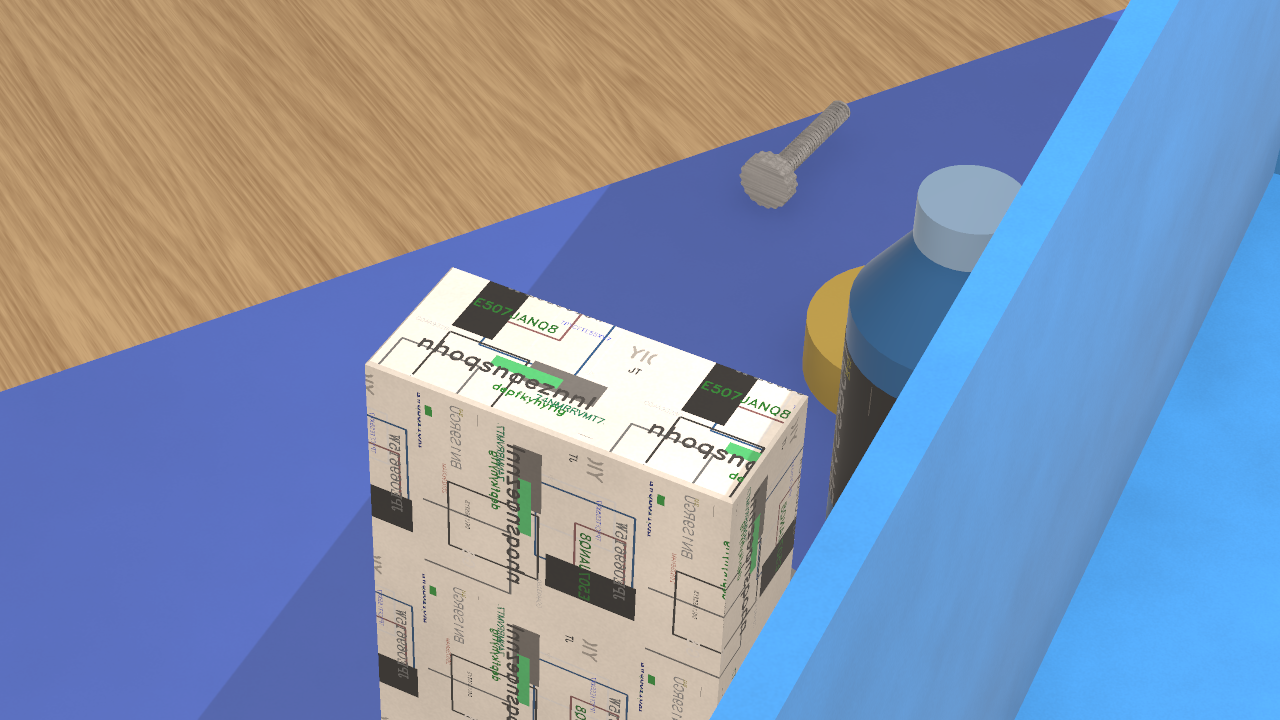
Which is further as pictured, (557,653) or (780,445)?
(557,653)

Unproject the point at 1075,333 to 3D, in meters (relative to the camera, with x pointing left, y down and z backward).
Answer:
(-0.103, -0.006, -0.652)

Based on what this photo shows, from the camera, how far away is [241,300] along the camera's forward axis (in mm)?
2153

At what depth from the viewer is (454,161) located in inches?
90.27

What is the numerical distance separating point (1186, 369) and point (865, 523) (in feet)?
1.268

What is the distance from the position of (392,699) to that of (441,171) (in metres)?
1.636

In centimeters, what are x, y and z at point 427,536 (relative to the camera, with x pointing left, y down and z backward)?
(4.8, 4.0, -62.2)

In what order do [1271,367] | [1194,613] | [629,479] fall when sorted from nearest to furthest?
[629,479] → [1194,613] → [1271,367]

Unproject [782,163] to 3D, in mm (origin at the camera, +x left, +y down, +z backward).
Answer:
(-48, -66, -921)

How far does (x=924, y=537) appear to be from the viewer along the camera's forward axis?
0.552 m

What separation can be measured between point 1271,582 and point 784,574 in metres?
0.236

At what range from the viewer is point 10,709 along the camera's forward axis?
0.757 m

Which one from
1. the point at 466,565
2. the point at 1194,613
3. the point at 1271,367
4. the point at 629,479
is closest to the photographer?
the point at 629,479

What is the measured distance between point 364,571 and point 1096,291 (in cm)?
24.7

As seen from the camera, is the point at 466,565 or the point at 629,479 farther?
the point at 466,565

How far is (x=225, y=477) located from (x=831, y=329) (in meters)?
0.192

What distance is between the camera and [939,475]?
1.792 ft

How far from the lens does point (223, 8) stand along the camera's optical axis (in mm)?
2447

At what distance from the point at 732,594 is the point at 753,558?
0.010 meters

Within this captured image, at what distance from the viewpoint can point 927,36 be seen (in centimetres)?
245.0

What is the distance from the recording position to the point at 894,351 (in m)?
0.745

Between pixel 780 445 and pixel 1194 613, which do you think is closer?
pixel 780 445

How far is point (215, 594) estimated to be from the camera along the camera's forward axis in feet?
2.597
